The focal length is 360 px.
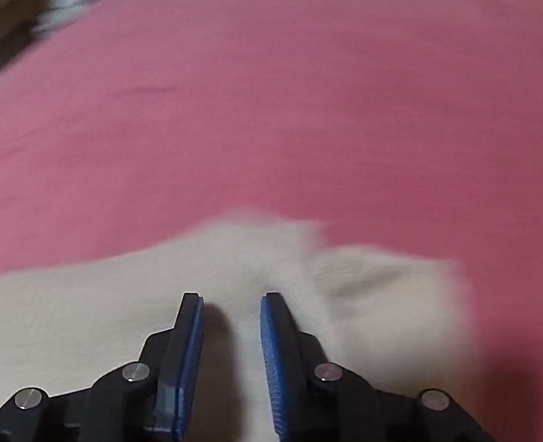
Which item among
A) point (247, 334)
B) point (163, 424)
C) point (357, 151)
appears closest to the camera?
point (163, 424)

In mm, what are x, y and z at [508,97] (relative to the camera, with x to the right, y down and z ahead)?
(157, -77, 184)

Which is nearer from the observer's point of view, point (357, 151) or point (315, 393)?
point (315, 393)

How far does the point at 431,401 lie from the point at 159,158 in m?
0.21

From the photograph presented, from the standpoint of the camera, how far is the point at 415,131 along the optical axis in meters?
0.18

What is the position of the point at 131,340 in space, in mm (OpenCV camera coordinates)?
(-56, 50, 132)

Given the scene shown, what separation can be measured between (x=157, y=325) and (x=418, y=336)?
0.329ft

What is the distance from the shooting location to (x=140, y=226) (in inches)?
7.22

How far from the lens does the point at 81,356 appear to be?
0.431ft

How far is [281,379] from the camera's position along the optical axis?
3.17 inches

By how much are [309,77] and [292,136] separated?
7.2 centimetres

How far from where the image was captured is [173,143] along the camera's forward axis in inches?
9.05

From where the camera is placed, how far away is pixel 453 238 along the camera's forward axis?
13.6 cm

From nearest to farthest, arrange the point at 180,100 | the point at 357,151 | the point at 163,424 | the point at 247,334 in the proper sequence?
the point at 163,424
the point at 247,334
the point at 357,151
the point at 180,100

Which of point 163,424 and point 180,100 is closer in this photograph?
point 163,424

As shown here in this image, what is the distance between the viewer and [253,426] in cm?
10.3

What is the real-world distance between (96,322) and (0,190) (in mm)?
228

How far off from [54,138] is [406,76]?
0.32m

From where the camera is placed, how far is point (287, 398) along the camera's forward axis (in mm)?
75

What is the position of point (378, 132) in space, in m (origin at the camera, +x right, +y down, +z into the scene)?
(0.061, -0.049, 0.189)

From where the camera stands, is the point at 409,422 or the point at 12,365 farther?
the point at 12,365

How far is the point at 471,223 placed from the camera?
13.8cm

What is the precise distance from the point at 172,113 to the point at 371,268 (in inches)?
7.77
